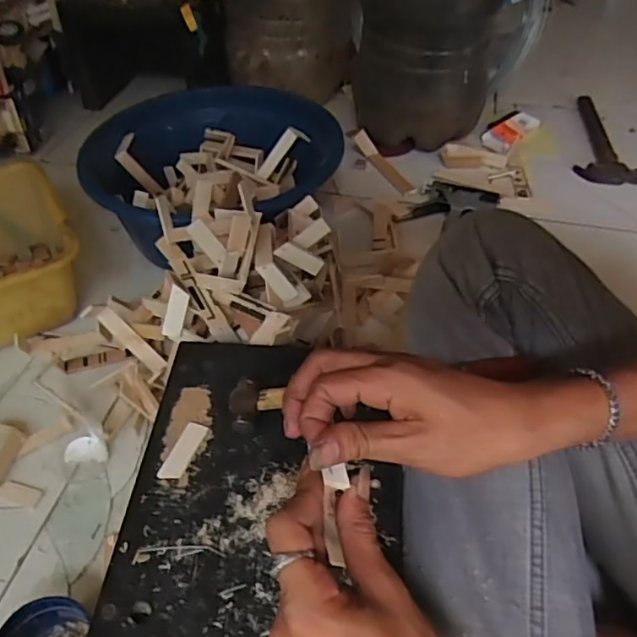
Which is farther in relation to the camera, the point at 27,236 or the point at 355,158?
the point at 355,158

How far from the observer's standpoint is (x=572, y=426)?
1.059ft

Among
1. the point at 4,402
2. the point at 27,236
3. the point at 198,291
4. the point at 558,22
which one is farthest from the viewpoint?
the point at 558,22

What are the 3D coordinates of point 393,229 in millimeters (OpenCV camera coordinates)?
(107, -129, 864)

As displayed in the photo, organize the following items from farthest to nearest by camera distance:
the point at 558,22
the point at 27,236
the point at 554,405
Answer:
the point at 558,22 > the point at 27,236 > the point at 554,405

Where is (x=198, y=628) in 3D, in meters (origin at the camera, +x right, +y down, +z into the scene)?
(-0.078, 0.202, 0.368)

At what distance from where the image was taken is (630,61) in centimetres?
134.5

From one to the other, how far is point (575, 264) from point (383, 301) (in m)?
0.289

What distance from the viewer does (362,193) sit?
964mm

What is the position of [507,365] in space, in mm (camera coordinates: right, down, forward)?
(140, 36, 444)

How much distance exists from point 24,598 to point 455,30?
2.940ft

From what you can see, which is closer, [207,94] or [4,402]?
[4,402]

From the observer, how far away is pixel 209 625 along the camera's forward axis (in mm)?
370

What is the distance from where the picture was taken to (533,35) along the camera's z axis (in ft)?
3.728

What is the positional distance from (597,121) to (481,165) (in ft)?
0.946

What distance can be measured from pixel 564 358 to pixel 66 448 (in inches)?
19.26

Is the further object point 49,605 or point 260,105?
point 260,105

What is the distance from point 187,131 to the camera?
92.7cm

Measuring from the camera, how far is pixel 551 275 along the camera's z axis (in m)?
0.474

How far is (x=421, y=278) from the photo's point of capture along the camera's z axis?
0.520 metres

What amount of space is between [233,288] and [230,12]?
70.3 cm

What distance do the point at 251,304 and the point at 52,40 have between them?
32.17 inches

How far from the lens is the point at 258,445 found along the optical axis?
469 mm
